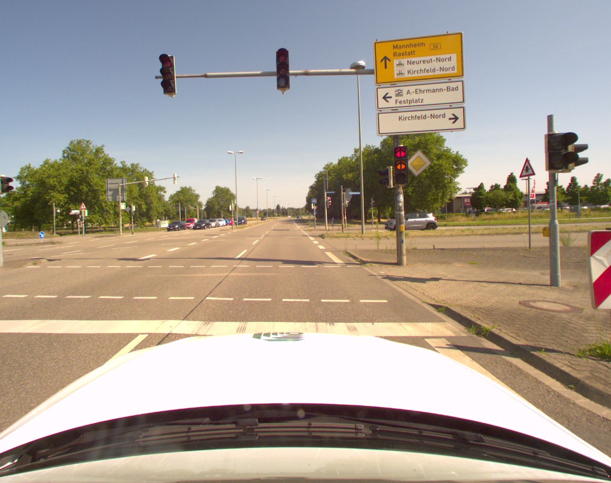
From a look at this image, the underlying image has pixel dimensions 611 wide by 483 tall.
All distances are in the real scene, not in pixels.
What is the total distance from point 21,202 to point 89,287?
67.6 metres

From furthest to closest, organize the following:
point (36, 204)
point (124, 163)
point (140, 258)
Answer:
point (124, 163) > point (36, 204) > point (140, 258)

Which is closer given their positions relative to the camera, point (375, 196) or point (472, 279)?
point (472, 279)

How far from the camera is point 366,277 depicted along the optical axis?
7.87m

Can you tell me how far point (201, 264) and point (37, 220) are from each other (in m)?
66.9

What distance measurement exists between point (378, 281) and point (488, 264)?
417 cm

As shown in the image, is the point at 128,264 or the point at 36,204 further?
the point at 36,204

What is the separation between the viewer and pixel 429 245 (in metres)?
15.9

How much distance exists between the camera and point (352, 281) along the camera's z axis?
7.55 metres

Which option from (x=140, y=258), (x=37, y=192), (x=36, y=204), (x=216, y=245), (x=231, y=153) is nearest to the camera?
(x=140, y=258)

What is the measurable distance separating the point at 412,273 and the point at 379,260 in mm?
1770

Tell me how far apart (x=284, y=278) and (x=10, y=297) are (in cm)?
567

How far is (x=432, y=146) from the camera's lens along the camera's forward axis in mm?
44388

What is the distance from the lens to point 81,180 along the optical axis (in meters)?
44.7

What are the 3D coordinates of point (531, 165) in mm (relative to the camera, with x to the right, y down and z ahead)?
(6467, -2194, 9572)

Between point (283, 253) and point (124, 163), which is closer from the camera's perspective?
point (283, 253)

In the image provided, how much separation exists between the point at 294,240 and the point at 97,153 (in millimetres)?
49860

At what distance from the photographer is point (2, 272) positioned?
851 centimetres

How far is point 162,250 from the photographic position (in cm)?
1426

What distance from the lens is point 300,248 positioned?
48.8 ft

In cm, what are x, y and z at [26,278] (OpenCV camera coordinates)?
(-722, 98, 747)

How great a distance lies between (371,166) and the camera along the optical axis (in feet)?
162

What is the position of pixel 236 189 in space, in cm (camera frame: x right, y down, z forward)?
(-940, -695, 4103)
